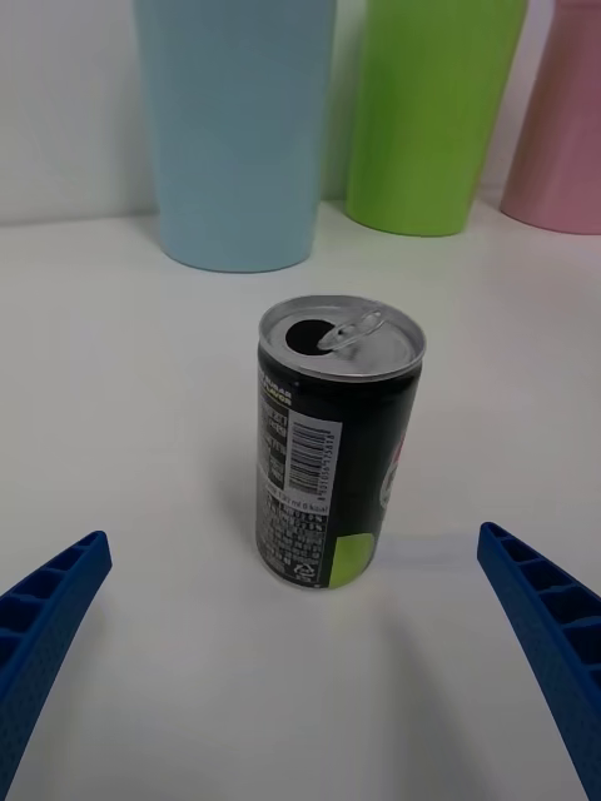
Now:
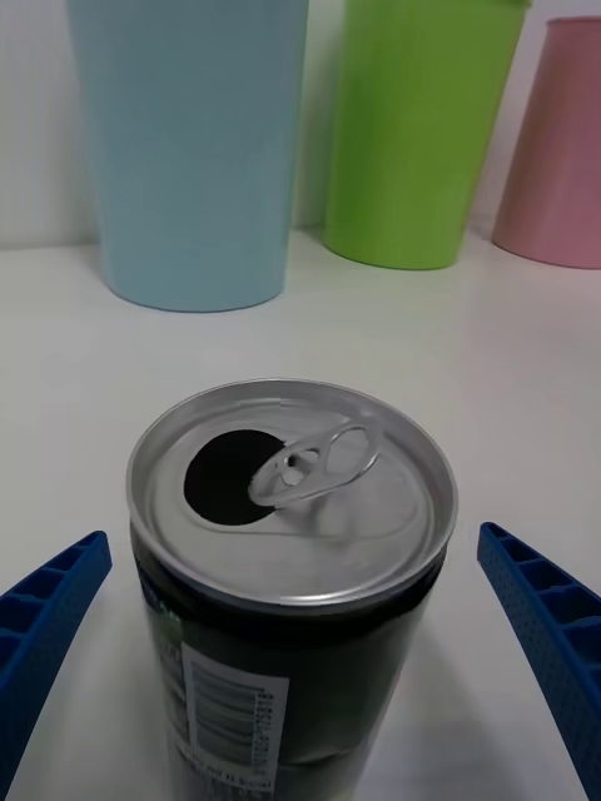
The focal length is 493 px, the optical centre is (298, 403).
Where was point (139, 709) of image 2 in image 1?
[232, 518]
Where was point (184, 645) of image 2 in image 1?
[290, 410]
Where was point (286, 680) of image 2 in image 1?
[341, 424]
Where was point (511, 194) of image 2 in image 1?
[518, 166]
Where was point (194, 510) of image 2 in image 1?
[292, 349]
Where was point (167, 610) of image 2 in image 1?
[283, 391]
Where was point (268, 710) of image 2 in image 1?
[330, 447]
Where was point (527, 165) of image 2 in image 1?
[534, 139]
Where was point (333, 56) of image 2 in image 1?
[357, 40]
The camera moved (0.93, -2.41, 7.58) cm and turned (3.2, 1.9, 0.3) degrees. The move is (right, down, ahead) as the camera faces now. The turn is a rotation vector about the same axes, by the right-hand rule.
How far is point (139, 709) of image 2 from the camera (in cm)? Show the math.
Match in image 1: (232, 518)
Lens distortion: small
With the camera's turn undone = (232, 518) rotated by (-3.2, -1.9, -0.3) degrees = (215, 549)
Parallax in y = 549 - 709 = -160 px
Pixels from centre = 549 - 403 = 146 px
Depth = (focal length * move down - pixels from centre * move ahead) / parallax = (493 * (-2.41) - 146 * 7.58) / (-160) = (-1188.13 - 1106.68) / (-160) = -2294.81 / (-160) = 14.3 cm
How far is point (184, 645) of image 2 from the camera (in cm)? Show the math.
Match in image 1: (290, 410)
Lens distortion: small
With the camera's turn undone = (290, 410) rotated by (-3.2, -1.9, -0.3) degrees = (274, 438)
Parallax in y = 438 - 645 = -207 px
Pixels from centre = 438 - 403 = 35 px
Depth = (focal length * move down - pixels from centre * move ahead) / parallax = (493 * (-2.41) - 35 * 7.58) / (-207) = (-1188.13 - 265.3) / (-207) = -1453.43 / (-207) = 7.0 cm
